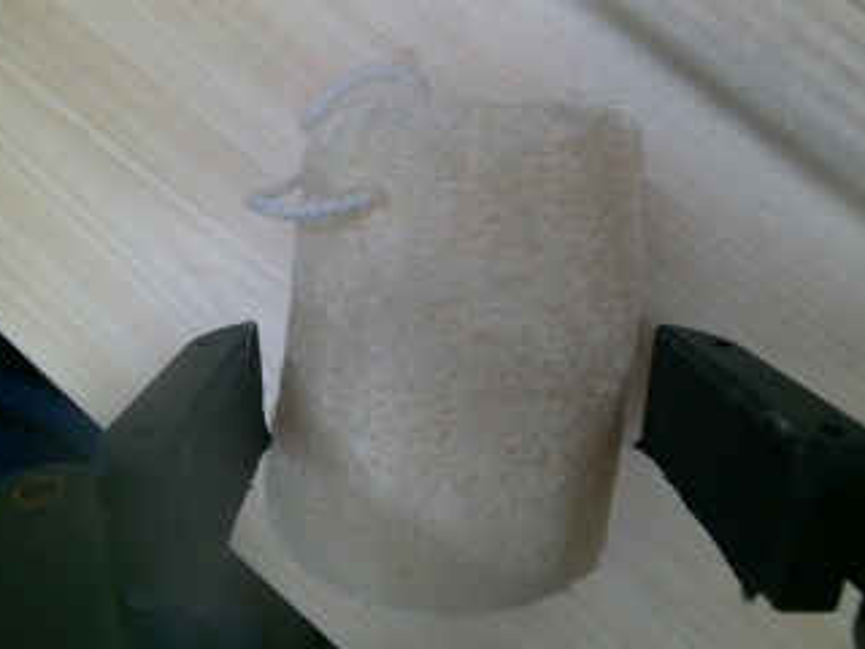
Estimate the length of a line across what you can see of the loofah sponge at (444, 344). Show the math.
Real size ≈ 6.1 cm
Endpoints: (444, 101), (444, 612)
Size in the image = 612 - 101 = 511 px
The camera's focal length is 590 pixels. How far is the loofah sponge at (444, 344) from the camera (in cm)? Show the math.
Distance from the camera = focal length · real size / size in the image = 590 · 6.1 / 511 = 7.0 cm
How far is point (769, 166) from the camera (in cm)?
11.7
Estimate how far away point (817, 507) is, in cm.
6.3
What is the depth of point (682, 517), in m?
0.14
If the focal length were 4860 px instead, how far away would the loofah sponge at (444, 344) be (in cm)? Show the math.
Distance from the camera = focal length · real size / size in the image = 4860 · 6.1 / 511 = 58.0 cm
